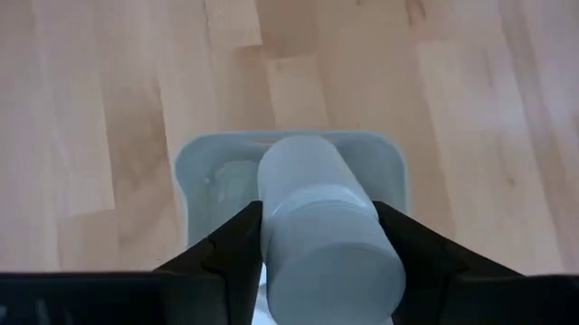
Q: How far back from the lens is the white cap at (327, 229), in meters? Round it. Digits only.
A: 0.07
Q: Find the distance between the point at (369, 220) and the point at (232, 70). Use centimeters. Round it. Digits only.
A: 22
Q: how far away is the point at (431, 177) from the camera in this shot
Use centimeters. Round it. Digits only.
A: 26
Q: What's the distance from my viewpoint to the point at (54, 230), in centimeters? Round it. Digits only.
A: 24
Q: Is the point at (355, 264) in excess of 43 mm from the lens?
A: yes
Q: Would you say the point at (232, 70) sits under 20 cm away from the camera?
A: no
